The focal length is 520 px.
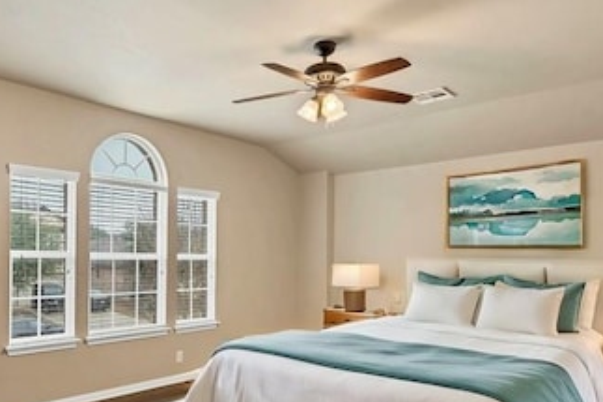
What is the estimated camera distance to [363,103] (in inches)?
194

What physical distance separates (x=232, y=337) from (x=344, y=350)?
2.57 metres

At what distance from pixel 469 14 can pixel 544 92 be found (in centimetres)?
175

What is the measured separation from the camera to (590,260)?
16.6ft

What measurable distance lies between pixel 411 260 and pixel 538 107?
1.97m

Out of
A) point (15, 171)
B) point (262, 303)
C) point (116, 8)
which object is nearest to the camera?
point (116, 8)

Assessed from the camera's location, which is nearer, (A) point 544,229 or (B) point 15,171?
(B) point 15,171

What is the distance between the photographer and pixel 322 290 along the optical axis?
664 centimetres

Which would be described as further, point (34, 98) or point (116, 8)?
point (34, 98)

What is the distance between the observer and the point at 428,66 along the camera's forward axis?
3974 millimetres

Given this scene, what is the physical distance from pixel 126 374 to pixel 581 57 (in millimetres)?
4390

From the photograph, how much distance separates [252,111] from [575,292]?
10.5 feet

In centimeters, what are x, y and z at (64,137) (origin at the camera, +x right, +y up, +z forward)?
(-206, 54, 431)

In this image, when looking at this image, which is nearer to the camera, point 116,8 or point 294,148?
point 116,8

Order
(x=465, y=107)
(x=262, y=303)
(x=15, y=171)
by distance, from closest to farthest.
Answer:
(x=15, y=171)
(x=465, y=107)
(x=262, y=303)

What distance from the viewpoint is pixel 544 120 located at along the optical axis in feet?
16.3

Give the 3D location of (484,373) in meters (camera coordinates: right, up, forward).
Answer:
(0.99, -0.96, 2.98)

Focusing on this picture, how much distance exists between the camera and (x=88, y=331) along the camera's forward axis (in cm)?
437

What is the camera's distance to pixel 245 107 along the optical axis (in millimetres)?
4902

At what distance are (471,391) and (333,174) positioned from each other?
4379 mm

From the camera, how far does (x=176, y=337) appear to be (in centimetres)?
513

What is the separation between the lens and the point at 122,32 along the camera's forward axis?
3.22 metres

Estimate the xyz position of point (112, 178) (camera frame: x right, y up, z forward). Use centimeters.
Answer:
(-178, 20, 470)
